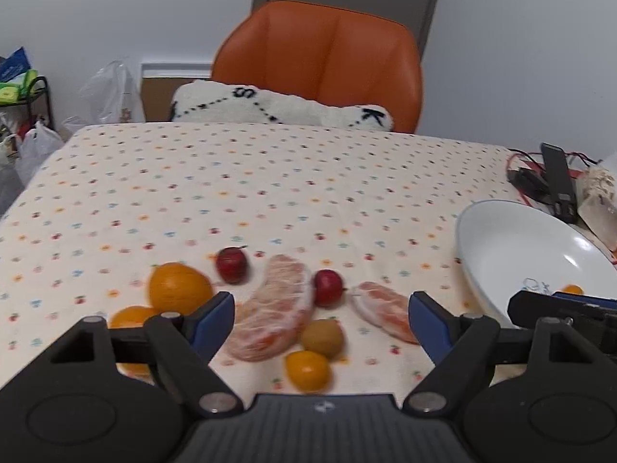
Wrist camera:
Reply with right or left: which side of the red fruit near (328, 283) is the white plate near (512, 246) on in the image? right
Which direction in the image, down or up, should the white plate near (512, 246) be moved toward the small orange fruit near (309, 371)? down
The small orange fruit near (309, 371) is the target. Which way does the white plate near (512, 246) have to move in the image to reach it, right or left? left
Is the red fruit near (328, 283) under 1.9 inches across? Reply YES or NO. YES
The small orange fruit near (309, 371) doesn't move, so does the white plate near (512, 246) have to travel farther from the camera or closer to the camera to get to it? closer
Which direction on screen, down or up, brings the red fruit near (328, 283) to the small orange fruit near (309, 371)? down
